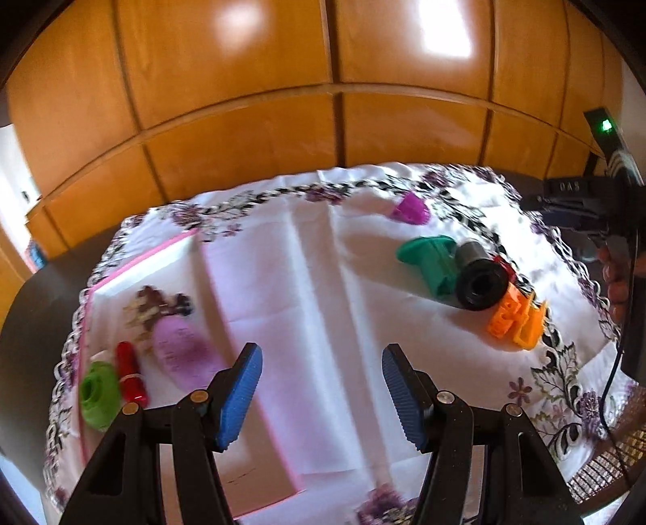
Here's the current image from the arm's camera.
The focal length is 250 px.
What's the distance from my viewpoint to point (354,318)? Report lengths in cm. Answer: 21.7
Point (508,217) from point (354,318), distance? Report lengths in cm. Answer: 32.6
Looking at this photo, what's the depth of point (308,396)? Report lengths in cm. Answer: 17.1
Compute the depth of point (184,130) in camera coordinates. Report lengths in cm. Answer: 34.3
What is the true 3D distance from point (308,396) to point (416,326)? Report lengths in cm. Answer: 11.2
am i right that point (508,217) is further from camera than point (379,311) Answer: Yes.
